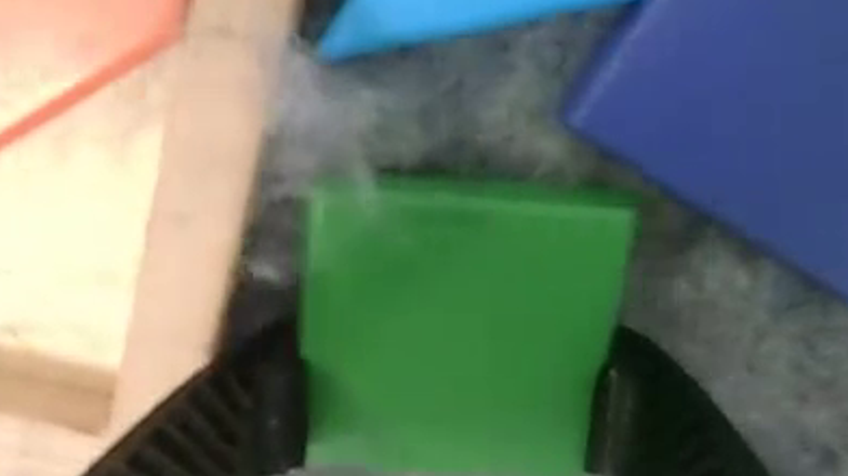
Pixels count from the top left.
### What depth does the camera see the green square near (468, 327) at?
About 11.0 centimeters.

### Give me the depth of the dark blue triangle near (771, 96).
About 10.0 centimeters.

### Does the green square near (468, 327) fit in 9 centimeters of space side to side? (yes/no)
Yes.

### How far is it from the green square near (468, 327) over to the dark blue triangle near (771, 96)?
About 4.0 centimeters.

